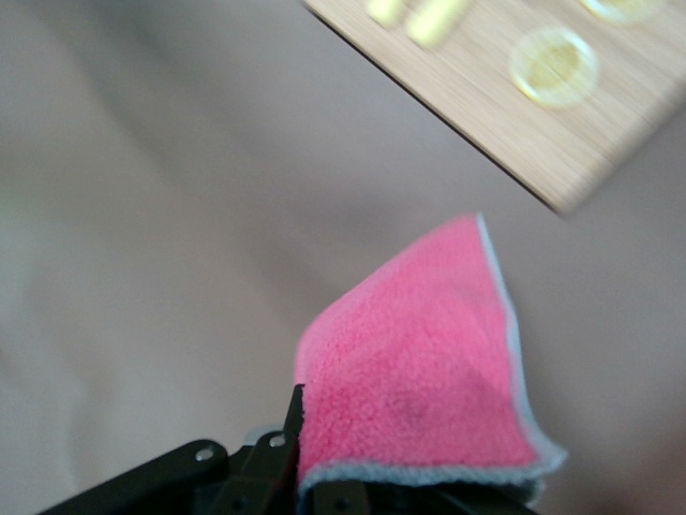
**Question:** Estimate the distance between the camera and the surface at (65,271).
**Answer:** roughly 54.6 cm

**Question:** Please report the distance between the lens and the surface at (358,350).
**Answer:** roughly 13.3 cm

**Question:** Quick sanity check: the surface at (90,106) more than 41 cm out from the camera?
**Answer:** yep

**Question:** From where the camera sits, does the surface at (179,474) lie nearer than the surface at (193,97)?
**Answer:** yep

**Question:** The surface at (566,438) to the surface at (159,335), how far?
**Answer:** roughly 44.3 cm

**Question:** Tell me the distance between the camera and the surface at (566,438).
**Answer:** roughly 35.6 cm

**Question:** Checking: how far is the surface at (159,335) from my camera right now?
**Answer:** roughly 49.7 cm

